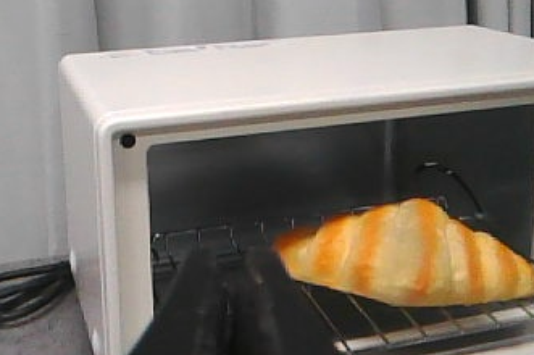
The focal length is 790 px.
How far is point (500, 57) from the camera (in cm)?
53.8
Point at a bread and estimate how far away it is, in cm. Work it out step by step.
Location: (402, 254)
Edges: (407, 200), (407, 305)
Size in the image = 305 - 200 = 105 px
Real size ≈ 6.2 cm
Depth = focal length · real size / size in the image = 790 · 6.2 / 105 = 46.6 cm
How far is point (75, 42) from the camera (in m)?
0.69
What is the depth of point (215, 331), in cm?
8.8
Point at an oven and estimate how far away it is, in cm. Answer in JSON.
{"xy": [349, 146], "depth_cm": 66.0}
